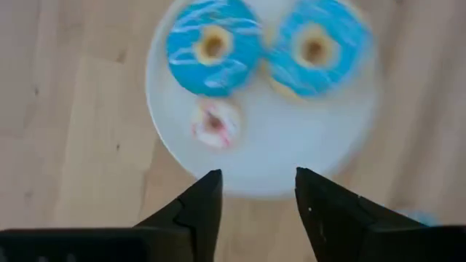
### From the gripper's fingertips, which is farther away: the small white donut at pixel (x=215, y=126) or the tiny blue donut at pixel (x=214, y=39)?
The tiny blue donut.

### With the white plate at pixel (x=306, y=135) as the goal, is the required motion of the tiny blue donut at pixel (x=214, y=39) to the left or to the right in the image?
Right.

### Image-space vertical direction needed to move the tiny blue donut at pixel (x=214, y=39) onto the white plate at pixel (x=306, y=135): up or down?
Down.

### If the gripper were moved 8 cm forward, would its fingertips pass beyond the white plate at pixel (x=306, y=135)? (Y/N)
N.

